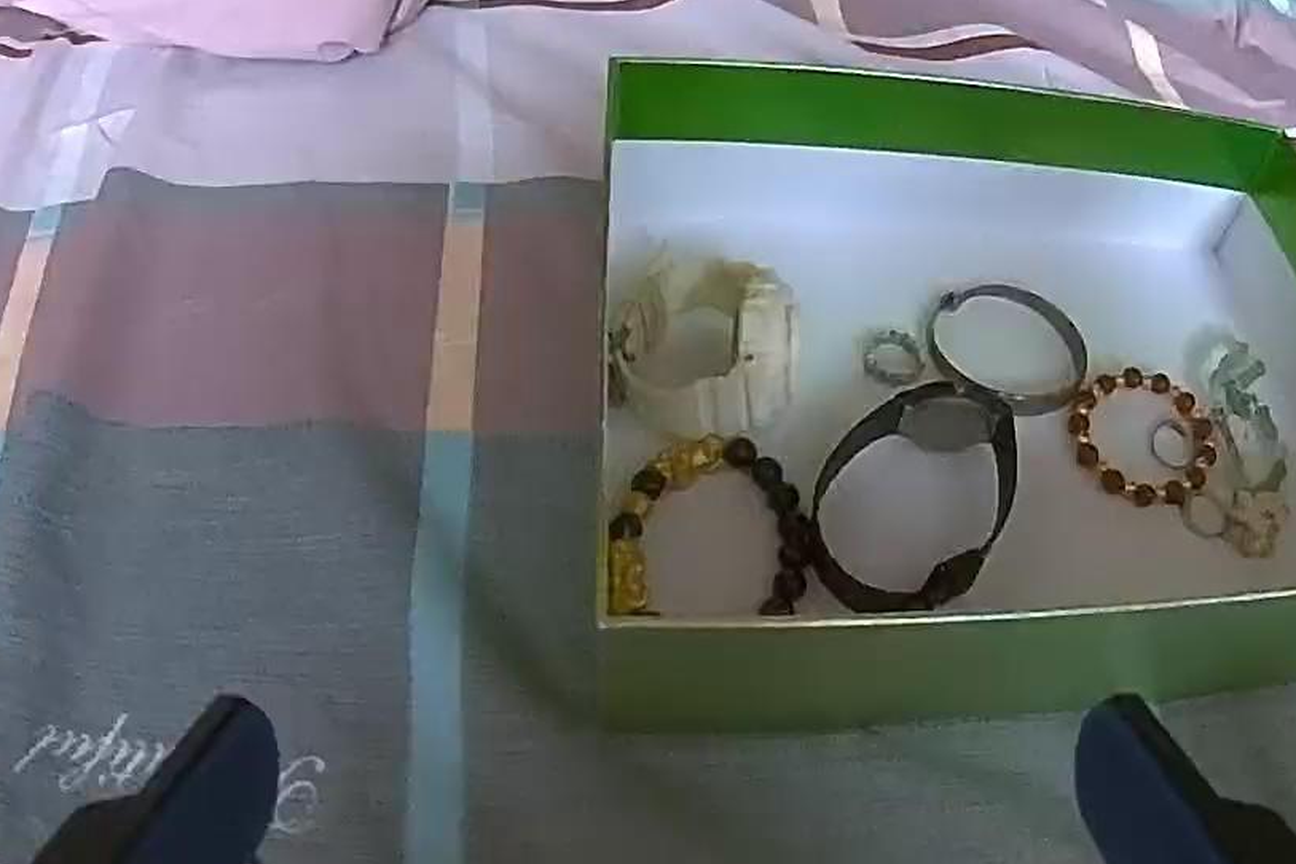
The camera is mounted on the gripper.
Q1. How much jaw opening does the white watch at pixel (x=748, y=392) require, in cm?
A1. The white watch at pixel (x=748, y=392): about 6.0 cm.

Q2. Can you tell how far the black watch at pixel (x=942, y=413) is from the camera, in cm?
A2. Roughly 30.0 cm.

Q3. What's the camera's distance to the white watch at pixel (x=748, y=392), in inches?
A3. Its depth is about 11.5 in.

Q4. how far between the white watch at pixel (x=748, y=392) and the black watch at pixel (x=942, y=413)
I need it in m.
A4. My estimate is 0.063 m.

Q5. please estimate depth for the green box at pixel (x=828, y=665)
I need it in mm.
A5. About 218 mm from the camera.

